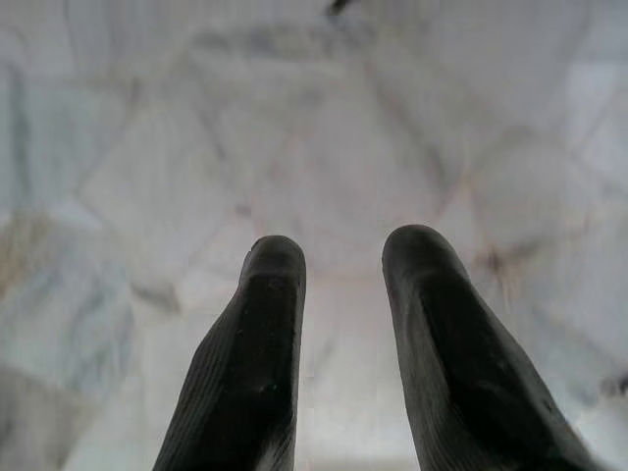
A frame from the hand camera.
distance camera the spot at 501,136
0.741 meters
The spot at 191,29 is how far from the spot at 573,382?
0.982 meters
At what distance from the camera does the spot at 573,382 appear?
0.628 meters
